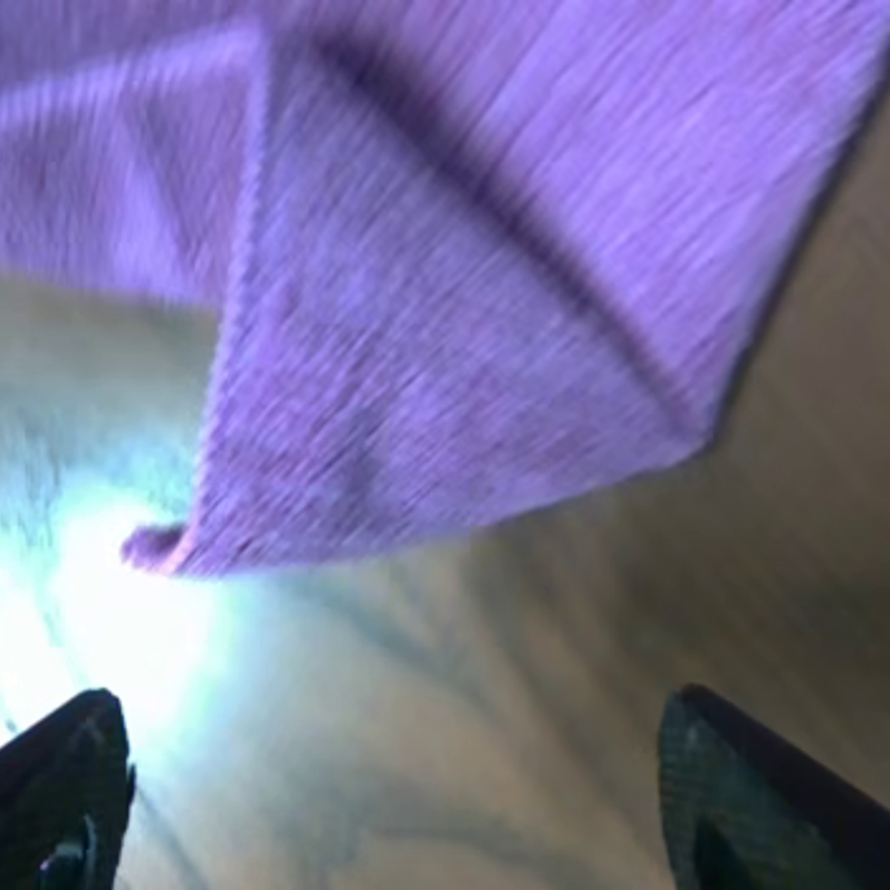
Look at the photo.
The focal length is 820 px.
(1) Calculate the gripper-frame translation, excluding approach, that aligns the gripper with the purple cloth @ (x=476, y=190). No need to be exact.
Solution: 0.02 metres to the right / 0.05 metres up
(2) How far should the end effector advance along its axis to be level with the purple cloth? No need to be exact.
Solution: ~0.09 metres
